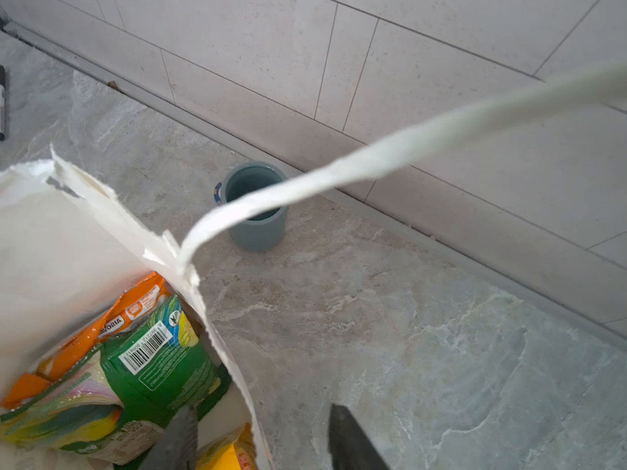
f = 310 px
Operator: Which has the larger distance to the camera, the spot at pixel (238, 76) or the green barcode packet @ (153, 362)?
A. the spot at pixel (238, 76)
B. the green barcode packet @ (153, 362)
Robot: A
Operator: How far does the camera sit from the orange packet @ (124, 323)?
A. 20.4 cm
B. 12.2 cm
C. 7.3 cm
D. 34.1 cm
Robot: A
